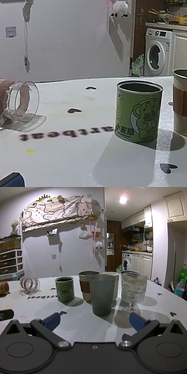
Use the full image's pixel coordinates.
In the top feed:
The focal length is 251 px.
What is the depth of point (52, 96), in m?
0.586
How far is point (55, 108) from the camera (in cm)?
51.6
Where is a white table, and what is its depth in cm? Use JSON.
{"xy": [57, 174], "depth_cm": 30.1}
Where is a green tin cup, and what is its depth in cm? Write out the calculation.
Position in the image: (138, 115)
Edges: (115, 109), (159, 114)
Size in pixels = sqrt((159 - 115)^2 + (114 - 109)^2) = 44 px
Physical size ≈ 6.9 cm
Distance from the camera = focal length * physical size / size in pixels = 251 * 6.9 / 44 = 39.4 cm
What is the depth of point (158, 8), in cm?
337.0
